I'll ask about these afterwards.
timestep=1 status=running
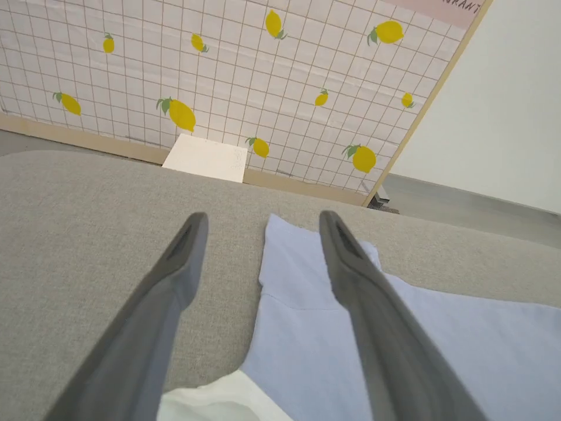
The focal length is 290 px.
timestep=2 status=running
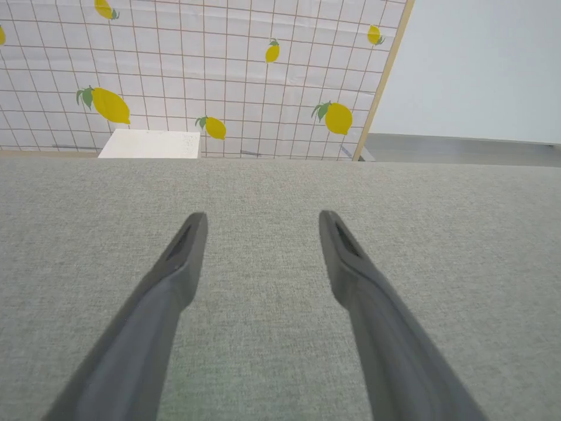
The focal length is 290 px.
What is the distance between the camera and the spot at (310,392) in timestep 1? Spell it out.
Nine inches
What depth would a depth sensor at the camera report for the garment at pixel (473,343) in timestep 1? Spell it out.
Twelve inches
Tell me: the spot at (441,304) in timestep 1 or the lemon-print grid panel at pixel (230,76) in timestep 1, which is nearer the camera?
The spot at (441,304) in timestep 1
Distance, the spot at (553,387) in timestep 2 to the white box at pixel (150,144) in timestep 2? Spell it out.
Twenty-nine inches
